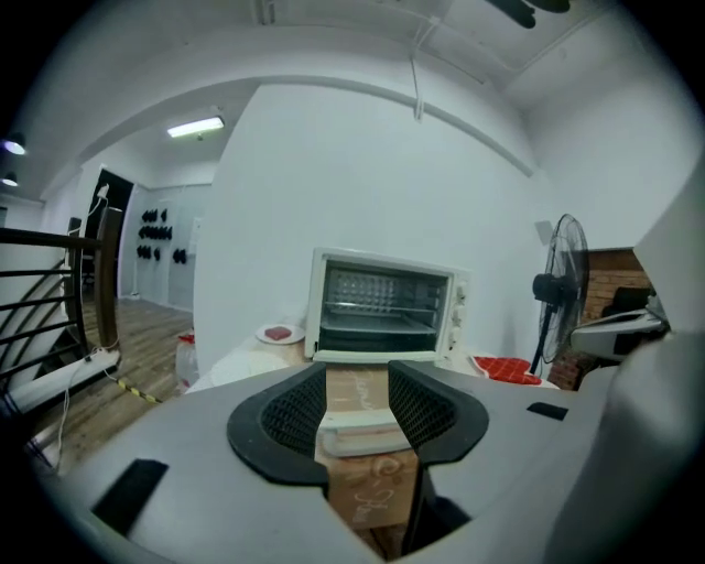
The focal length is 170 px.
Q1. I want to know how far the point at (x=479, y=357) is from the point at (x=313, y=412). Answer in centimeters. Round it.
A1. 56 cm

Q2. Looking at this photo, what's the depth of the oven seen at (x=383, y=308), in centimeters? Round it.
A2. 62 cm

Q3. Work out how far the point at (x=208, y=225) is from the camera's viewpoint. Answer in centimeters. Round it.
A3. 60 cm

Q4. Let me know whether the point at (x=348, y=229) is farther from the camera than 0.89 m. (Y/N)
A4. N

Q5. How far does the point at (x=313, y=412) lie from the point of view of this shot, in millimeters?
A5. 81 mm

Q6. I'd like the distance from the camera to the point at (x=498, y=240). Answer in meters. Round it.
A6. 0.86 m

